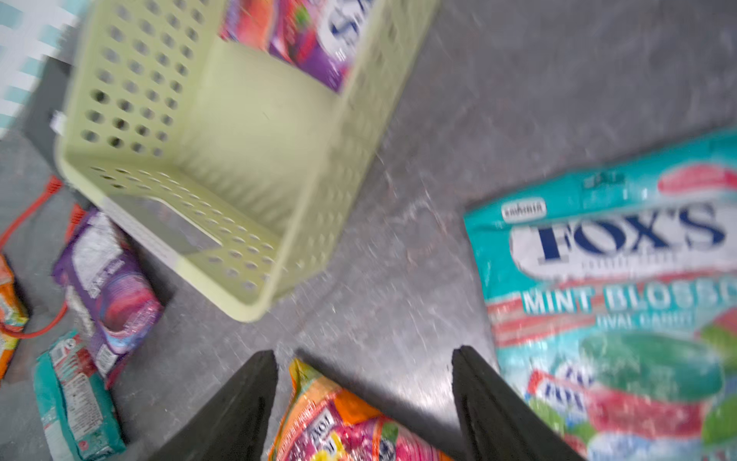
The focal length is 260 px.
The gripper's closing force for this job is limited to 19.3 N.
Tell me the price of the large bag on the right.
I can't tell its price from the photo.
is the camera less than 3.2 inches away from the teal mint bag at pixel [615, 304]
No
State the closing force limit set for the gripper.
The closing force limit is 19.3 N.
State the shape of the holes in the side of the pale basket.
The holes in the basket's side look round.
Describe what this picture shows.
A gripper's two dark fingers reach over a grey surface with a pale yellow-green perforated basket, a large teal Fox's candy bag on the right, and several other colorful packets around them.
